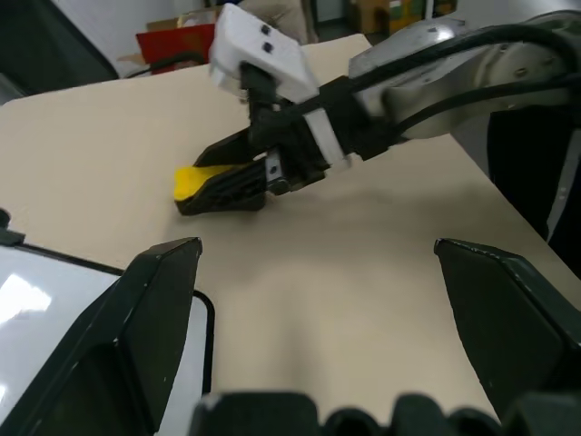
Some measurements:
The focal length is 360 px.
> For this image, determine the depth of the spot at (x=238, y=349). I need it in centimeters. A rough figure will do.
Approximately 20 cm.
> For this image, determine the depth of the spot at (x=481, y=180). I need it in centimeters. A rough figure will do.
Approximately 29 cm.
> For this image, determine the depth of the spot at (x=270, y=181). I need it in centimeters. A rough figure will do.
Approximately 21 cm.
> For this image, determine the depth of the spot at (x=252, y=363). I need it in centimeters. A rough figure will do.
Approximately 19 cm.
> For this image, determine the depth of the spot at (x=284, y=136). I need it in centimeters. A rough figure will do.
Approximately 21 cm.
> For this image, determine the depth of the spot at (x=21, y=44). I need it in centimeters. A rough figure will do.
Approximately 85 cm.
